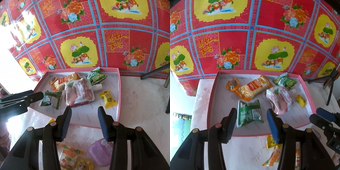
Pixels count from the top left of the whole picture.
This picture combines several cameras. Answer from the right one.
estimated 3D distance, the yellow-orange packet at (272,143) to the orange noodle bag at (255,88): 13.8 centimetres.
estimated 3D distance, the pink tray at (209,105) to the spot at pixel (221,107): 3.6 centimetres.
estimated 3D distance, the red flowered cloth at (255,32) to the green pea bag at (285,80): 16.3 centimetres.
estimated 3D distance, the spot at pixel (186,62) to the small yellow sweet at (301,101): 36.0 centimetres.
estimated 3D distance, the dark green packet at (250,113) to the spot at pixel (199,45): 19.8 centimetres.
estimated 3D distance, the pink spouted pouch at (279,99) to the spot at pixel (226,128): 14.2 centimetres.
